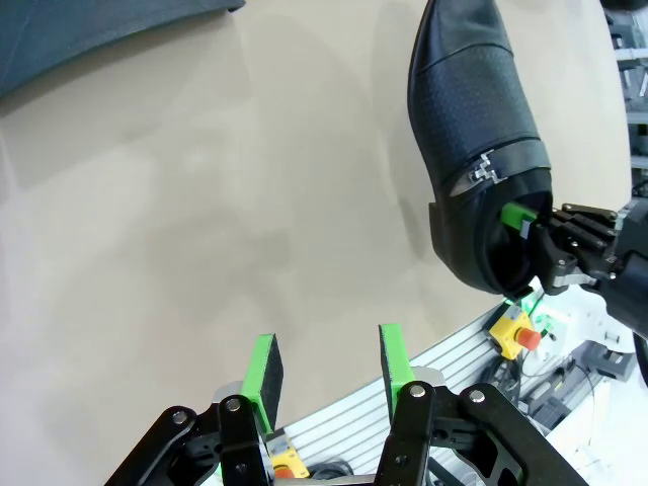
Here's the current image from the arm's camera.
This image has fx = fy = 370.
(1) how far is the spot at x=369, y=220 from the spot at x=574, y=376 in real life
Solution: 295.0 cm
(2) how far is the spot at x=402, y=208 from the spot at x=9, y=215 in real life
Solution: 37.1 cm
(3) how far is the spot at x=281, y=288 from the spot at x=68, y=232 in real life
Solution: 19.7 cm
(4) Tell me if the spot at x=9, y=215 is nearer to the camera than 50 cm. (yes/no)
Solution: yes
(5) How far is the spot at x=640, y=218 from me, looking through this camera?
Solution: 18.6 cm
